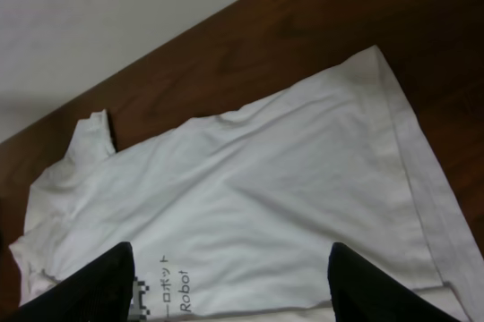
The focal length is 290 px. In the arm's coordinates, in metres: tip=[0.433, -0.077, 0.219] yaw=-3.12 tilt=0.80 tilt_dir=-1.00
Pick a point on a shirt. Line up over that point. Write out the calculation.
Shirt: at (260, 170)
Spot straight below the gripper: (338, 242)
Error right in the image ≈ -0.082 m
Error up in the image ≈ 0.079 m
Image right, in the arm's axes = (cos(yaw), sin(yaw)) = (cos(-3.12), sin(-3.12)) = (-1.000, -0.022)
Image up, in the arm's axes = (-sin(yaw), cos(yaw)) = (0.022, -1.000)
Move = error right × image right + error up × image up = -0.082 × (-1.000, -0.022) + 0.079 × (0.022, -1.000) = (0.084, -0.077) m
New position = tip + move = (0.433, -0.077) + (0.084, -0.077) = (0.517, -0.154) m
Distance to move = √(0.084² + (-0.077)²) = 0.114 m
Lined up to begin with (within 0.02 m)? 0.114 ≥ 0.02, so no
